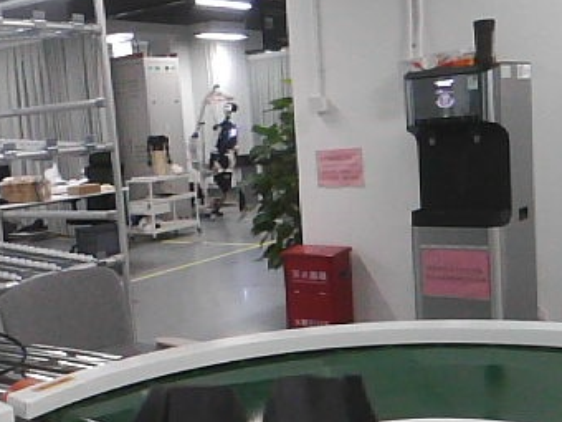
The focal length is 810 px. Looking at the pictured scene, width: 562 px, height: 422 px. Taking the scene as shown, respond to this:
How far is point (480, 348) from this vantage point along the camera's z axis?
5.197ft

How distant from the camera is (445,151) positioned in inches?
132.06

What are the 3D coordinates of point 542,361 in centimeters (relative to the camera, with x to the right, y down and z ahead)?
(47.0, 27.1, 148.3)

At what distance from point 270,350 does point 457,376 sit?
1.216 ft

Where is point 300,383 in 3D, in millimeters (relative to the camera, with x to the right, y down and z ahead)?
(3, 29, 136)

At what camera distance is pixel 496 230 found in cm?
317.7

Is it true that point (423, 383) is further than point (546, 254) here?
No

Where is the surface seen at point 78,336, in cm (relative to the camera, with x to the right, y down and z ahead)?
(-56.7, 35.2, 226.2)

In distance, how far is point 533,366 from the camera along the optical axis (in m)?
1.454

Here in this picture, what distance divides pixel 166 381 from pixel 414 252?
2012mm

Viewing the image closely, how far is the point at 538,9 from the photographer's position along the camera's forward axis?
343.0 cm

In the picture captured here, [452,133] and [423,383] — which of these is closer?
[423,383]

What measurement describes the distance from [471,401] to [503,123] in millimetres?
2059

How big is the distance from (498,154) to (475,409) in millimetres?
2097

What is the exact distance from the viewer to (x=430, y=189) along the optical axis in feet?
11.288

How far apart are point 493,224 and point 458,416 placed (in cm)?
202.1

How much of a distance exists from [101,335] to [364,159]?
1.985 m

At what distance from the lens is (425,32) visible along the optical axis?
3.718 m

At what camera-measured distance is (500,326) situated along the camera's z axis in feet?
5.285

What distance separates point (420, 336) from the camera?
63.69 inches
